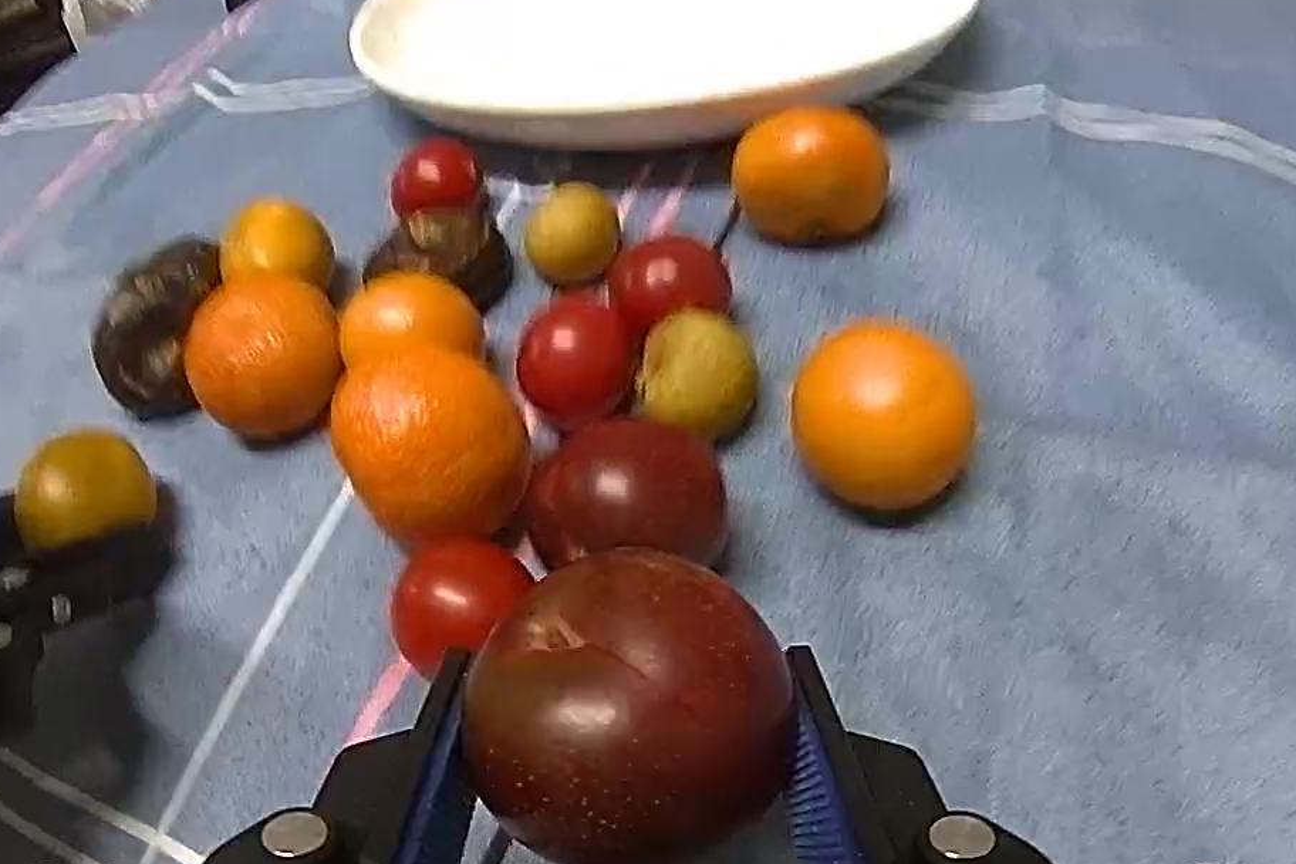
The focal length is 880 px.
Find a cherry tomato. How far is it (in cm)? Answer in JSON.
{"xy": [461, 606], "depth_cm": 15.3}
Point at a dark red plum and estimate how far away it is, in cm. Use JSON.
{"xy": [628, 712], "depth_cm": 9.5}
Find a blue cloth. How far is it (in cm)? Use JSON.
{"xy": [1268, 478], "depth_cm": 16.1}
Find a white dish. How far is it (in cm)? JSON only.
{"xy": [671, 16], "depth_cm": 34.1}
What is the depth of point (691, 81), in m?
0.298
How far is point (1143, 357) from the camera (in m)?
0.190
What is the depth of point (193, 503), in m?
0.212
